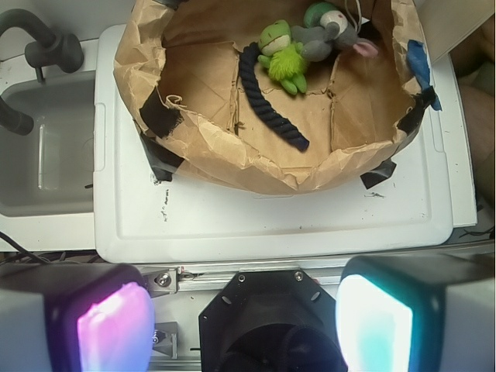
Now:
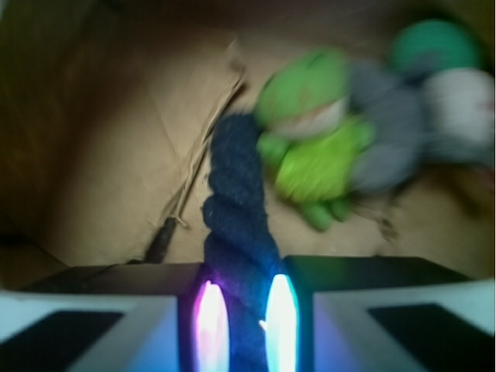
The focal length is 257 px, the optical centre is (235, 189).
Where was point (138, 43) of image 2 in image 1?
[183, 57]
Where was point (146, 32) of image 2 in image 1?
[184, 51]
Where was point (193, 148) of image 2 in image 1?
[232, 94]
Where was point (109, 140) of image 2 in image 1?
[190, 106]
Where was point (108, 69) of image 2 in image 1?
[173, 75]
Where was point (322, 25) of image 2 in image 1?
[266, 19]
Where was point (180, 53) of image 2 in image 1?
[206, 55]
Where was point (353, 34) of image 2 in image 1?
[281, 19]
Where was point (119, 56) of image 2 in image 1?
[176, 67]
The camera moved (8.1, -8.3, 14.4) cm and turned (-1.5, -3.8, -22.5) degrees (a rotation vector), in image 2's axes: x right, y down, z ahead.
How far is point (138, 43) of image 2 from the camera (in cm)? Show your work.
In image 1: (183, 57)
Lens distortion: too large to triangulate
Depth ≈ 14.8 cm
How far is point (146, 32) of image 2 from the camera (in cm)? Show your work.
In image 1: (184, 51)
Lens distortion: too large to triangulate
Depth ≈ 14.8 cm
